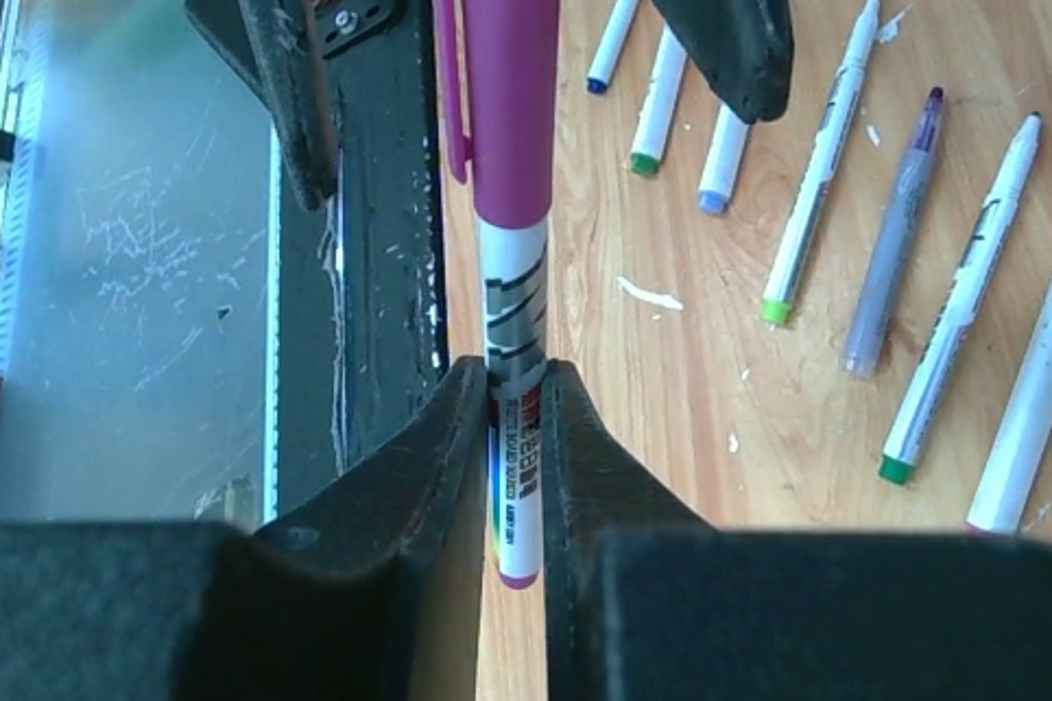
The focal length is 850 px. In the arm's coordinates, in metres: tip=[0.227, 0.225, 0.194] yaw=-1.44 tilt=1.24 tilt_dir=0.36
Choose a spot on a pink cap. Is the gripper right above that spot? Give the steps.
Pink cap: at (513, 60)
Going straight down, the gripper lands at: (825, 462)
Offset right in the image ~ 0.036 m, ignoring height (the point only appears left of the landing spot because of the viewpoint)
Offset up in the image ~ 0.027 m
Image right, in the arm's axes = (cos(yaw), sin(yaw)) = (cos(-1.44), sin(-1.44)) = (0.130, -0.991)
Image up, in the arm's axes = (-sin(yaw), cos(yaw)) = (0.991, 0.130)
Move = offset right * image right + offset up * image up = 0.036 * (0.130, -0.991) + 0.027 * (0.991, 0.130) = (0.031, -0.032) m
New position = tip + move = (0.227, 0.225) + (0.031, -0.032) = (0.258, 0.193) m
Distance to move = sqrt(0.031**2 + (-0.032)**2) = 0.045 m
Lined up (within 0.02 m)? 0.045 >= 0.02, so no
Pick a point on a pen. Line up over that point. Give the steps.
Pen: at (513, 322)
Going straight down, the gripper lands at: (825, 462)
Offset right in the image ~ 0.014 m, ignoring height (the point only appears left of the landing spot because of the viewpoint)
Offset up in the image ~ 0.005 m
Image right, in the arm's axes = (cos(yaw), sin(yaw)) = (cos(-1.44), sin(-1.44)) = (0.130, -0.991)
Image up, in the arm's axes = (-sin(yaw), cos(yaw)) = (0.991, 0.130)
Move = offset right * image right + offset up * image up = 0.014 * (0.130, -0.991) + 0.005 * (0.991, 0.130) = (0.007, -0.013) m
New position = tip + move = (0.227, 0.225) + (0.007, -0.013) = (0.234, 0.212) m
Distance to move = sqrt(0.007**2 + (-0.013)**2) = 0.015 m
Lined up already (within 0.02 m)? 0.015 < 0.02, so yes
